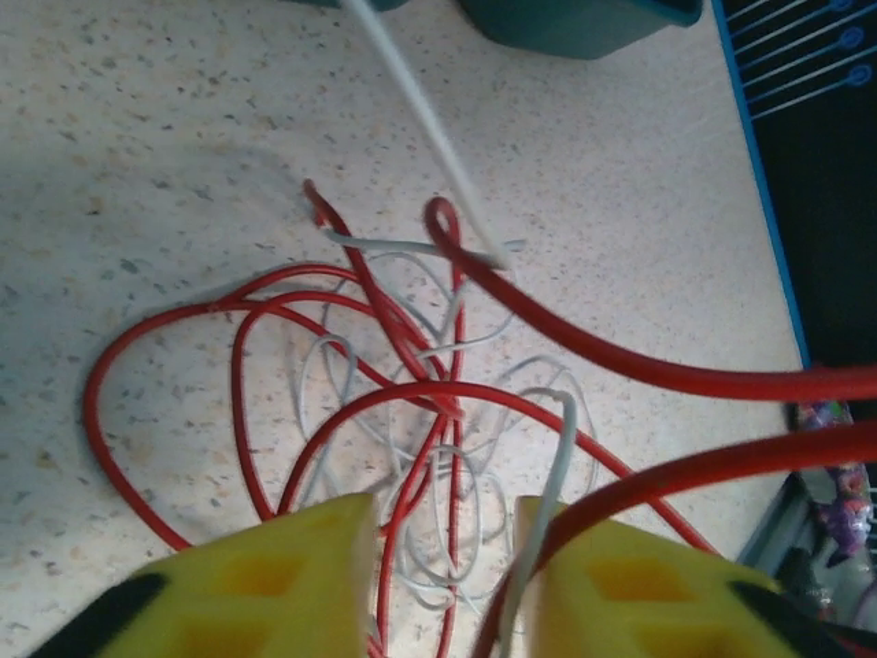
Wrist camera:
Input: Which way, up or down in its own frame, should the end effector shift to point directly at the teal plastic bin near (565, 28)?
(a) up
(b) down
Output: a
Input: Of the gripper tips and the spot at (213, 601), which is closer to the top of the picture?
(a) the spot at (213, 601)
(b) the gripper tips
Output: b
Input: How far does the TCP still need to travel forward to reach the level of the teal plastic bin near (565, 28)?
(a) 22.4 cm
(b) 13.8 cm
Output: a
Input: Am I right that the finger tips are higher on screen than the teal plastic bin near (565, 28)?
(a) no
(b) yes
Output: a
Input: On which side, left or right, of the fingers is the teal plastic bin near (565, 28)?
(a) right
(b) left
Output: a
